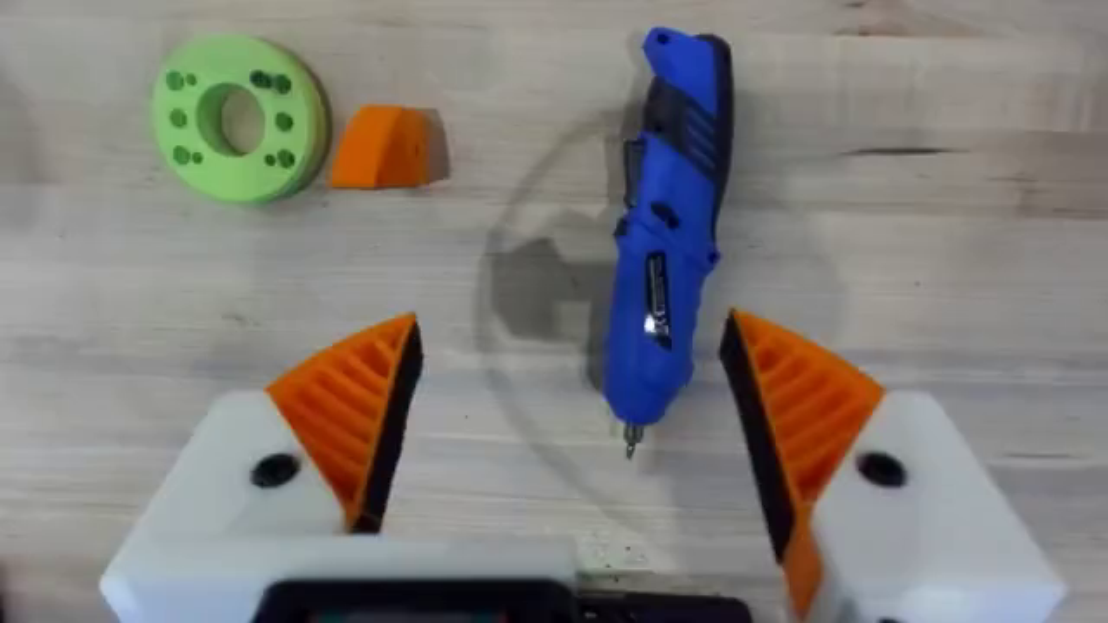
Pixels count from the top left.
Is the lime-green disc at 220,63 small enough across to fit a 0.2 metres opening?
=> Yep
